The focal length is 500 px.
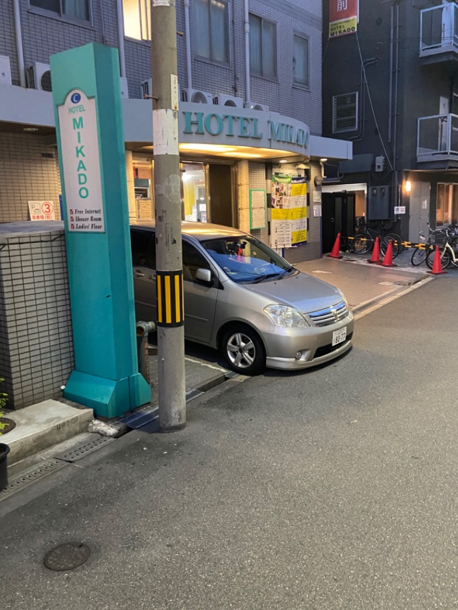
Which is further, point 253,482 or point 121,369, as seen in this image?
point 121,369

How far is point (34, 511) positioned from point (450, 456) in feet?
10.1

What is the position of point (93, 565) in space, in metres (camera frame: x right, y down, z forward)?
(-0.76, 1.45, 2.82)

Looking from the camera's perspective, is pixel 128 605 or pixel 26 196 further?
pixel 26 196

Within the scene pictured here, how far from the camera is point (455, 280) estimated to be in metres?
13.1

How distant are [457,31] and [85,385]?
2000 cm

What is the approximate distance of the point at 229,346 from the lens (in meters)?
6.23

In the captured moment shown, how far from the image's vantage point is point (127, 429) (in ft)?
15.0

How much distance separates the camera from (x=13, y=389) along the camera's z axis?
445 cm

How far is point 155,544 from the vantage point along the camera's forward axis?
3.00 metres

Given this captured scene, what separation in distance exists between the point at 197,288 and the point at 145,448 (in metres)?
2.66

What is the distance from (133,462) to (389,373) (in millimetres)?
3343

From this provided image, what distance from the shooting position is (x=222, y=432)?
451 cm

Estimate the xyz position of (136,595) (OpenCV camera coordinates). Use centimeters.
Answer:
(-47, 149, 260)

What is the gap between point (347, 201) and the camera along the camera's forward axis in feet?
66.4

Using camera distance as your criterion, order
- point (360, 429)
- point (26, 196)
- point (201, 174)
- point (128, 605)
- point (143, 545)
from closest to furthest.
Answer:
point (128, 605) < point (143, 545) < point (360, 429) < point (26, 196) < point (201, 174)

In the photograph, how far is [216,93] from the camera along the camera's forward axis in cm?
1231

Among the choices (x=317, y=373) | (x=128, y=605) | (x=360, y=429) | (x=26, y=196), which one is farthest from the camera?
(x=26, y=196)

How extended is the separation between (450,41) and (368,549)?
2007 centimetres

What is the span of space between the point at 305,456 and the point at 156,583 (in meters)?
1.71

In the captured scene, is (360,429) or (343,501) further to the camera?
(360,429)

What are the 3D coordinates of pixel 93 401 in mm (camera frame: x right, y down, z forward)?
(-1266, 901, 4677)

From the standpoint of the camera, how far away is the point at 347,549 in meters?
2.92
